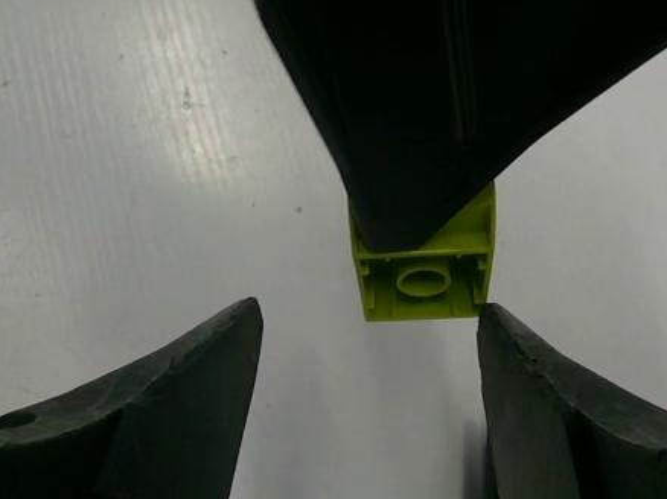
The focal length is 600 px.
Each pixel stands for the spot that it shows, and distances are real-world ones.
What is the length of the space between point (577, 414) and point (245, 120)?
0.254 meters

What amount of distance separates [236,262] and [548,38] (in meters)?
0.223

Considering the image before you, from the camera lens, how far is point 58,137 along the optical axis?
0.278 meters

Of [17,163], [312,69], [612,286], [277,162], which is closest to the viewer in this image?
[312,69]

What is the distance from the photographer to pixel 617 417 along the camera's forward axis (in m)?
0.074

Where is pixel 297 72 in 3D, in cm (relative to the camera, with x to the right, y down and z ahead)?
(-0.5, -2.6, 8.7)

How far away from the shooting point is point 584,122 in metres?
0.359

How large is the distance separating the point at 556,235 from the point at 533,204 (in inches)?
0.91

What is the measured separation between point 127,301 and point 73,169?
2.52 inches

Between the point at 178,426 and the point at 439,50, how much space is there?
0.070 metres

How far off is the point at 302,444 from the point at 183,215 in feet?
0.404

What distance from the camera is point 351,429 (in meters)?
0.298

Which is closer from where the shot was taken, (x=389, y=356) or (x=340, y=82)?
(x=340, y=82)

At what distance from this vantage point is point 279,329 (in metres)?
0.294

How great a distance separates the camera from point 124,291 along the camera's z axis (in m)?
0.278

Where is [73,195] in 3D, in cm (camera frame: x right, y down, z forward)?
(-11.5, -2.4, 27.7)

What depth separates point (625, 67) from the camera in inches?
3.37

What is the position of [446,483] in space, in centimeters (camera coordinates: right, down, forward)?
(5.9, 12.1, 30.8)

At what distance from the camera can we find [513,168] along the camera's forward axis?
0.341 metres

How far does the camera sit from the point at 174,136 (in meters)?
0.292

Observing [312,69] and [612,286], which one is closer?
[312,69]

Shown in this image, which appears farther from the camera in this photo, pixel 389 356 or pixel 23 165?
pixel 389 356

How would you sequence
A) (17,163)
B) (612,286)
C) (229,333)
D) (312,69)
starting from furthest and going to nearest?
(612,286), (17,163), (229,333), (312,69)
